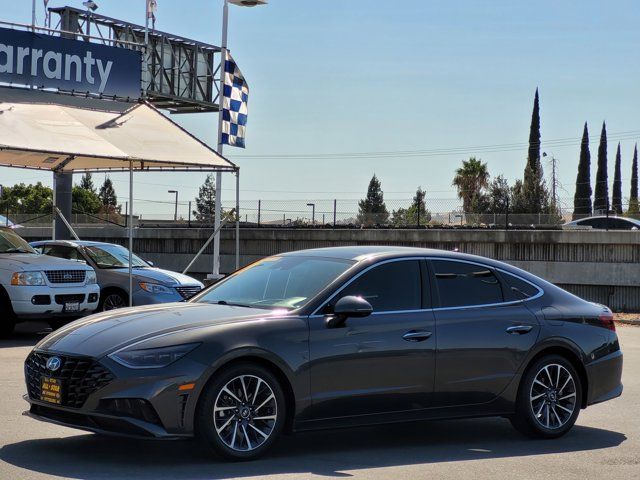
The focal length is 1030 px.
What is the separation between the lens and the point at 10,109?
55.6 ft

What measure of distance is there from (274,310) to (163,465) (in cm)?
137

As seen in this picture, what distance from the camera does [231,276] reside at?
8.73 m

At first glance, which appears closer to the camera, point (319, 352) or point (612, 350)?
point (319, 352)

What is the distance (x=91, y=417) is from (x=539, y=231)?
19723 millimetres

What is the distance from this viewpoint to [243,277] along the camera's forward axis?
8.54m

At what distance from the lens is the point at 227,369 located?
23.2 feet

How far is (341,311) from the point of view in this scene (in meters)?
7.46

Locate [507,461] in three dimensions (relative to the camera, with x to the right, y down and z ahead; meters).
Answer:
(1.39, 1.64, 7.68)

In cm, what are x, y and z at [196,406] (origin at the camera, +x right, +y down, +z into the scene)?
(-83, 112, 695)

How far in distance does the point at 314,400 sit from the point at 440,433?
1.86 m

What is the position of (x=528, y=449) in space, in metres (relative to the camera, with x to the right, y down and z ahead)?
(1.65, 1.66, 8.20)

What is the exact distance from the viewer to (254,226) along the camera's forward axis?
107 feet

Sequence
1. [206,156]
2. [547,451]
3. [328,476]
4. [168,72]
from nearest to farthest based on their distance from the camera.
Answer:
[328,476] < [547,451] < [206,156] < [168,72]

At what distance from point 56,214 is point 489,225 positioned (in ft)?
54.3

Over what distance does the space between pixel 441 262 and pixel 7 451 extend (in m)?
3.63

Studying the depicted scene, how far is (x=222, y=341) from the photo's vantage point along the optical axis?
7.05 metres

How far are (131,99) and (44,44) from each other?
6.53ft

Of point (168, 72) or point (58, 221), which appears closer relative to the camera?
point (58, 221)

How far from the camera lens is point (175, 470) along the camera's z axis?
690 centimetres

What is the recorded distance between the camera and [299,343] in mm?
7363

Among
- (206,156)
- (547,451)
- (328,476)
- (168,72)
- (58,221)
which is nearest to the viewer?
(328,476)
